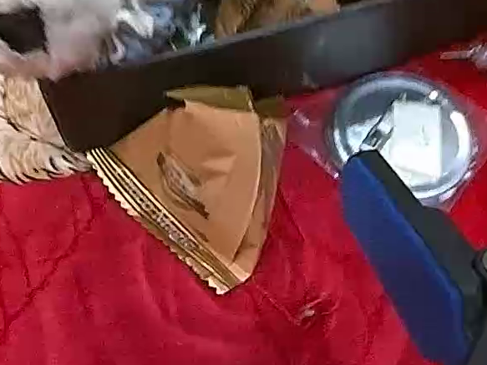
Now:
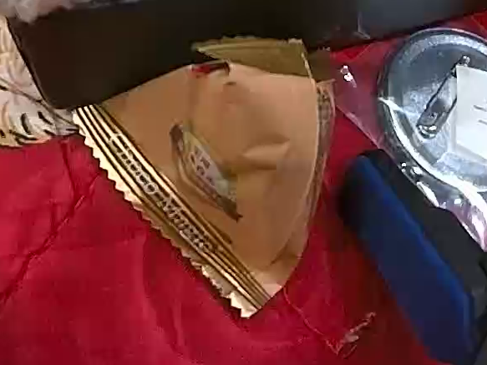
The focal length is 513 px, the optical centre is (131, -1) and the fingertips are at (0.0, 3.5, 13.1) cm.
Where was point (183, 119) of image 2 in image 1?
[163, 147]
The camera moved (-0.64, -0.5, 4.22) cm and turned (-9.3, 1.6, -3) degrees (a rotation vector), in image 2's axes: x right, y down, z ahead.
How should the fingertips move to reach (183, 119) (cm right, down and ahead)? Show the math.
Same point in image 1: (163, 147)
Lens distortion: small
Without the rotation = (163, 147) rotated by (9.3, -1.6, 3) degrees = (142, 61)
Parallax in y = 61 - 119 = -58 px
Pixels from centre = 61 - (-1) = 62 px
Depth = (focal length * move down - pixels from centre * move ahead) / parallax = (513 * (-0.5) - 62 * 4.22) / (-58) = (-256.5 - 261.64) / (-58) = -518.14 / (-58) = 8.9 cm
Right of the camera = (x - centre x) * depth / focal length = (183 - 131) * 8.9 / 513 = 0.9 cm
Down from the camera = (y - centre y) * depth / focal length = (119 - (-1)) * 8.9 / 513 = 2.1 cm
From the fingertips = (right, down, depth) - fingertips = (0.9, 2.1, 8.9) - (0.0, 3.5, 13.1) = (0.9, -1.4, -4.2) cm
If I closed now, would that point be between the fingertips? no
